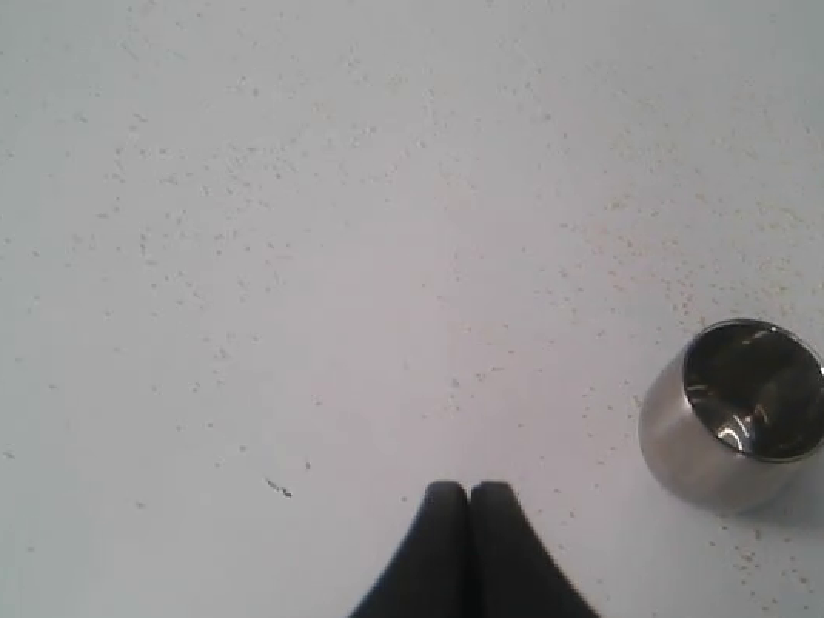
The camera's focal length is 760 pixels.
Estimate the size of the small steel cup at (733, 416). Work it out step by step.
Real size ≈ 8.8 cm
Edges: (664, 486), (806, 344)
Size in pixels = √((806 − 664)² + (486 − 344)²) = 201 px
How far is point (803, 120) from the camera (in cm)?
50.6
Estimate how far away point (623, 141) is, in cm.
48.6
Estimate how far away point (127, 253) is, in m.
0.420
